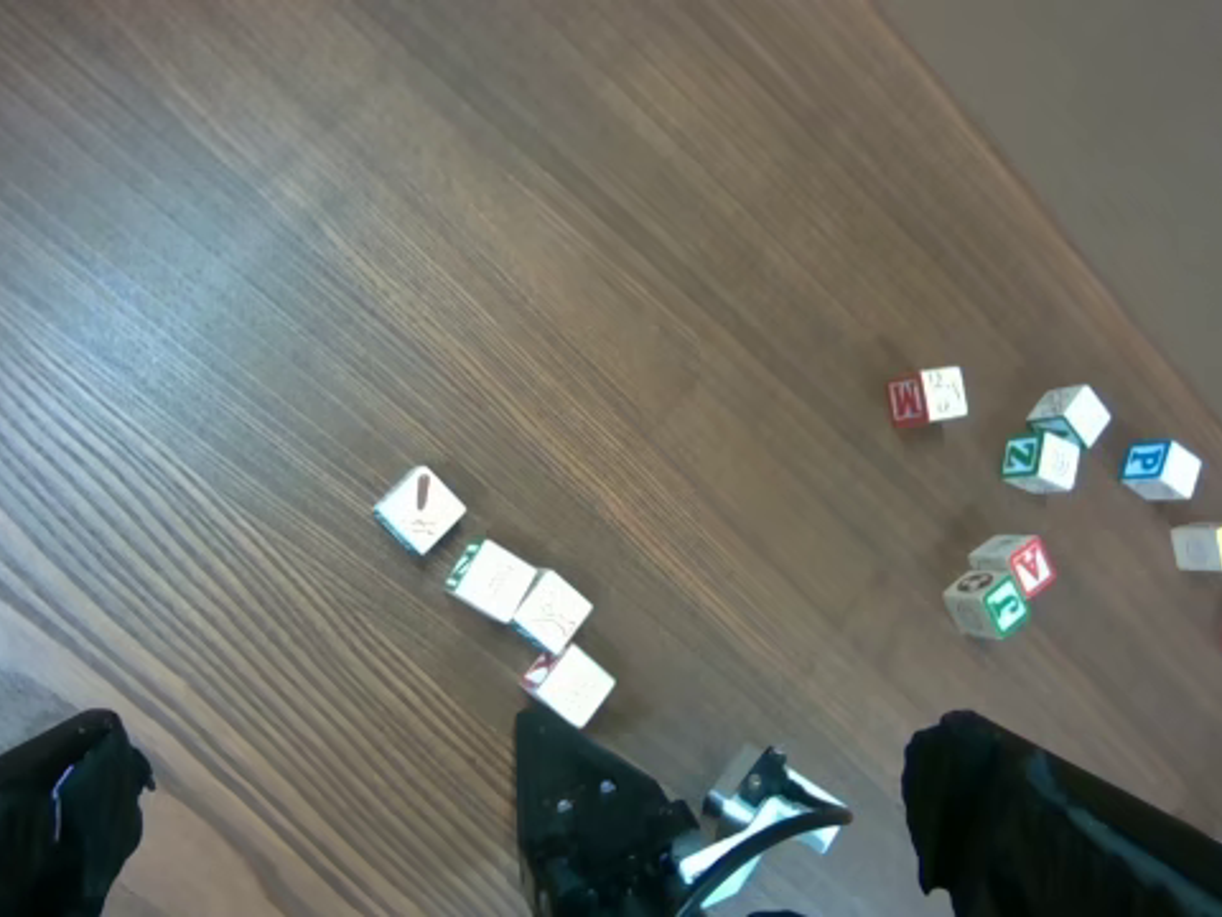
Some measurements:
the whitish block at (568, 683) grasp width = 1.4 inches
